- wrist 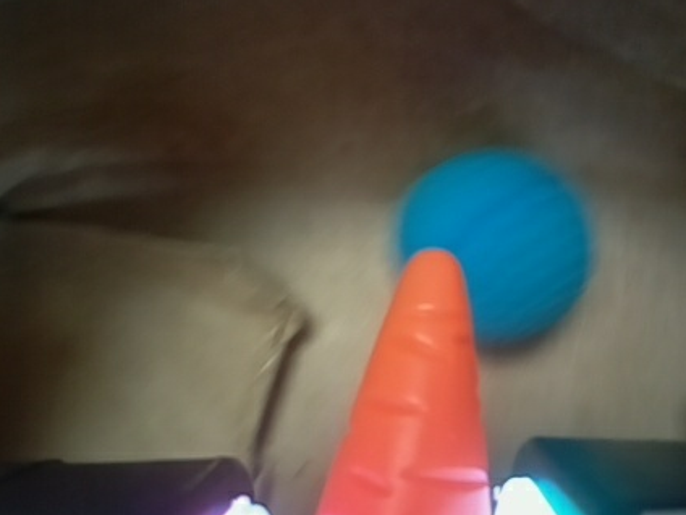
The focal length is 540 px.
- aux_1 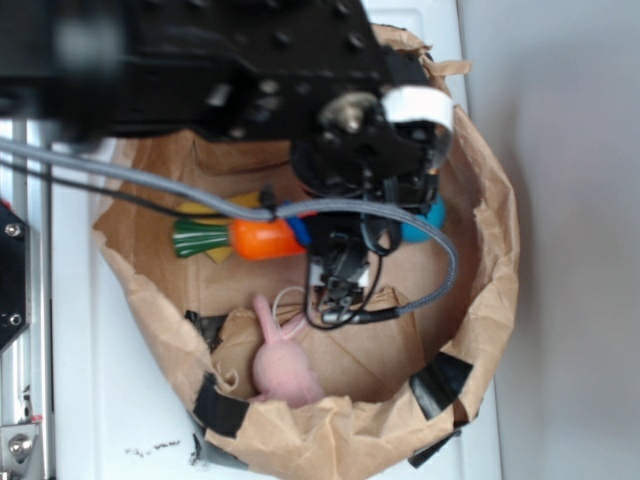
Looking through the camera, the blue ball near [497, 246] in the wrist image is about 0.11 m away.
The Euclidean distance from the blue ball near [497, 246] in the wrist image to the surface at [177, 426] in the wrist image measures 0.09 m.
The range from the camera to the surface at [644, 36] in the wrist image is 0.08 m.
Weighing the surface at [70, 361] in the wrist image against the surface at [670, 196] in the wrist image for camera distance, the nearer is the surface at [670, 196] in the wrist image.
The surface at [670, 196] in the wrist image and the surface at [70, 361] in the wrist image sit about 0.16 m from each other.
